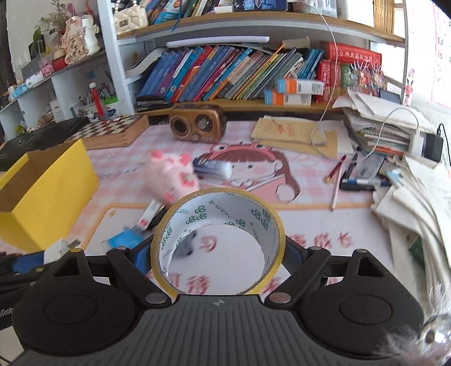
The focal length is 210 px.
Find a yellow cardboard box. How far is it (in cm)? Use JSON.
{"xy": [46, 189], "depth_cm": 26.4}
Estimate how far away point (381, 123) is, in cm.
36.2
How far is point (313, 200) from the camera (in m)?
0.32
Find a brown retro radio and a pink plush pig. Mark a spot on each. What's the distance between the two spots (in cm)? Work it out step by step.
Brown retro radio: at (202, 124), depth ≈ 46.9 cm
Pink plush pig: at (171, 179), depth ≈ 31.2 cm
Gap across the image ≈ 13.9 cm
Depth gap = 46.9 - 31.2 = 15.7 cm
Distance = sqrt(gap across the image^2 + depth gap^2) = sqrt(13.9^2 + 15.7^2) = 21.0 cm
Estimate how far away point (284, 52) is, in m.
0.54
